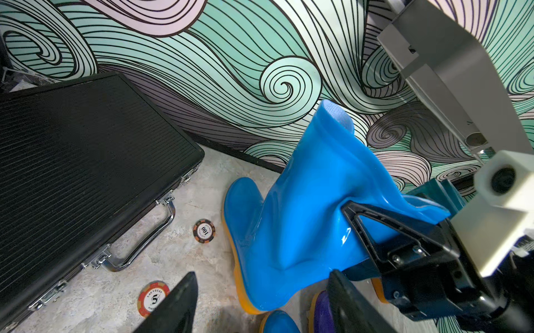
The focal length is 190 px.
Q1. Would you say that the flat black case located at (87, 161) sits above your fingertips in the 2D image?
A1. Yep.

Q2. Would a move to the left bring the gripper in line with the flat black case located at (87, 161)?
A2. Yep.

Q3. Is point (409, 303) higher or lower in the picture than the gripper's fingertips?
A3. Lower.

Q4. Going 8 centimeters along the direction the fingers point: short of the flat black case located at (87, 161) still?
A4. Yep.

